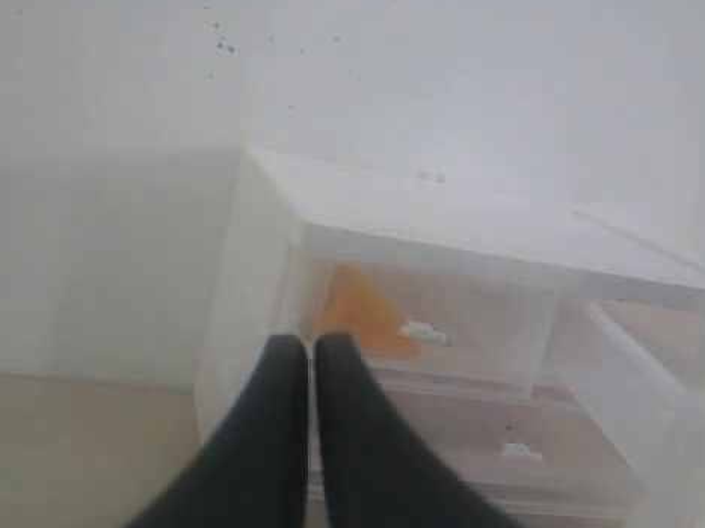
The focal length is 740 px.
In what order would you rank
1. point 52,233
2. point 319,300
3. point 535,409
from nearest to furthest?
1. point 319,300
2. point 535,409
3. point 52,233

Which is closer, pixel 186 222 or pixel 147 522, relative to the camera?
pixel 147 522

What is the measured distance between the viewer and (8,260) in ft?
1.984

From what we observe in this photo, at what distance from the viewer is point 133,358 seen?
65.8 cm

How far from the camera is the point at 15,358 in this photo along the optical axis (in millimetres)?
635

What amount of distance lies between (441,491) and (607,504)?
1.700ft

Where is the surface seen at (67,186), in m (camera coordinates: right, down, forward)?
(-0.233, -0.063, 0.595)

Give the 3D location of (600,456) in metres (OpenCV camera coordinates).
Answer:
(0.166, 0.128, 0.533)

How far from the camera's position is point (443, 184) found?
66.9 cm

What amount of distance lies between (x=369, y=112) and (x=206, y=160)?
146mm

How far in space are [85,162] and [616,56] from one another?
47.1 centimetres

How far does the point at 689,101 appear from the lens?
2.292 ft

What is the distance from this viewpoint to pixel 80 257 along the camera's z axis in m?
0.617

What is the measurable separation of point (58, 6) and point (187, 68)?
108 millimetres

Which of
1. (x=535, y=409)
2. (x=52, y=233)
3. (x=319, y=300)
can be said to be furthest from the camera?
(x=52, y=233)

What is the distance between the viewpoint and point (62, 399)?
638 millimetres

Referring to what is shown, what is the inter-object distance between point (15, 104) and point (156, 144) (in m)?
0.111

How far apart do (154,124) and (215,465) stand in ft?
1.809

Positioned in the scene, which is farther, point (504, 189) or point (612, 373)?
point (504, 189)

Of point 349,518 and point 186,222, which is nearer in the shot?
point 349,518

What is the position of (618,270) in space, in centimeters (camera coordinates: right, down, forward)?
(16.3, 0.3, 47.4)

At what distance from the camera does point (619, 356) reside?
50.9 cm

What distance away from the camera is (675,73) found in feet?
2.249
